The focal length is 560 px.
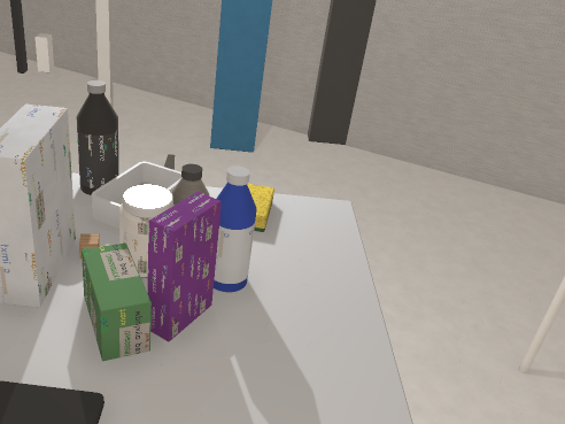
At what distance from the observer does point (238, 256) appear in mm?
766

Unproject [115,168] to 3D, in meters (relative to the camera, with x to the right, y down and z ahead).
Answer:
(-0.295, -0.077, 0.964)

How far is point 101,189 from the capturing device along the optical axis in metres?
0.91

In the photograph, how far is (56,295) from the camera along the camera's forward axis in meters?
0.73

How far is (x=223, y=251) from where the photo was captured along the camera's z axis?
75.9 centimetres

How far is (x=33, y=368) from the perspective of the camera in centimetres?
62.2

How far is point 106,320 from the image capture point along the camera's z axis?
618 millimetres

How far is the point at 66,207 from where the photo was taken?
0.78m

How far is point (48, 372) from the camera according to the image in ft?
2.04

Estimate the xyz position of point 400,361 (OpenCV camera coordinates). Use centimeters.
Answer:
(38.4, 49.7, 193.6)

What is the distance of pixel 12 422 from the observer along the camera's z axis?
21.44 inches
